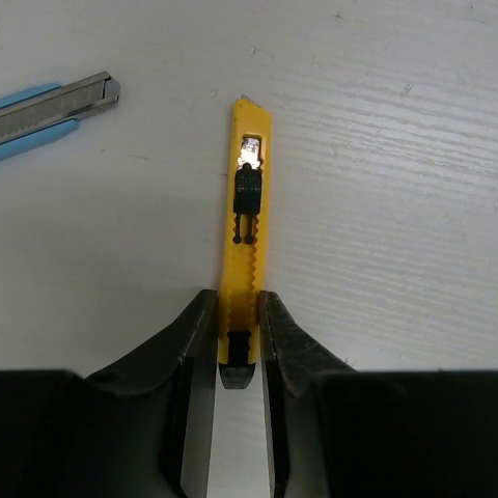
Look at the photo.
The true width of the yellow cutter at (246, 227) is 1.5 centimetres.
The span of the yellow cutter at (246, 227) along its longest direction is 10.2 centimetres.
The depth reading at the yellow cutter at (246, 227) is 14.2 centimetres.
